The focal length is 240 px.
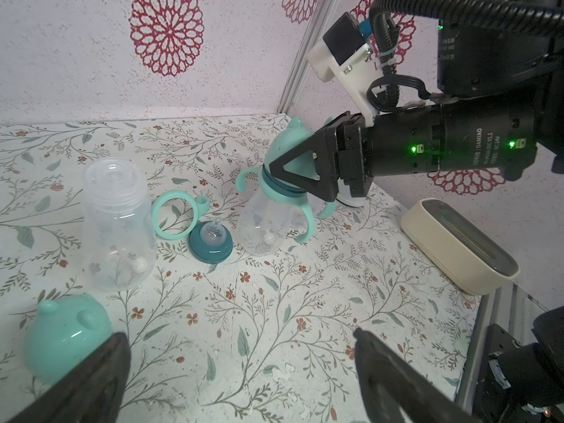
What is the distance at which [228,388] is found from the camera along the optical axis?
0.244m

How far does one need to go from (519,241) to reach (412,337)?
416 millimetres

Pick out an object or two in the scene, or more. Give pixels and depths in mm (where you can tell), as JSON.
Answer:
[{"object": "counter", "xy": [293, 293], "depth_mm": 358}, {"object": "capped bottle", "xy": [265, 222], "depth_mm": 336}, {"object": "bare clear bottle", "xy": [118, 227]}, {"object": "loose dome cap", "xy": [67, 340], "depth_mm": 170}]

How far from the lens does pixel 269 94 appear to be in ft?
2.667

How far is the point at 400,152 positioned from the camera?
22.8 cm

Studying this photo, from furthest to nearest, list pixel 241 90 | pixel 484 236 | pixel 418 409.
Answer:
pixel 241 90 > pixel 484 236 > pixel 418 409

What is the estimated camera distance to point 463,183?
646mm

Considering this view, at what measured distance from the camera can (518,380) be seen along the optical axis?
1.277 feet

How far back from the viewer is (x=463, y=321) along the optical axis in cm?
47.3

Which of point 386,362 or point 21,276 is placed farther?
point 21,276

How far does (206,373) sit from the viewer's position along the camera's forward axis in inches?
9.58

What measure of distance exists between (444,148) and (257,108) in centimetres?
69.2

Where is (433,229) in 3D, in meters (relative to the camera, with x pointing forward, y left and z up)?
(0.546, -0.308, -0.034)

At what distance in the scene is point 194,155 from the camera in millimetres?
480

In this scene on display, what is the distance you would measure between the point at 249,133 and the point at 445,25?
50.4 centimetres

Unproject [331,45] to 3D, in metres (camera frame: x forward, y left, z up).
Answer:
(0.220, -0.042, 0.140)

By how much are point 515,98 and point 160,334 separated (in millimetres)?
364

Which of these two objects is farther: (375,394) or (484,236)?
(484,236)
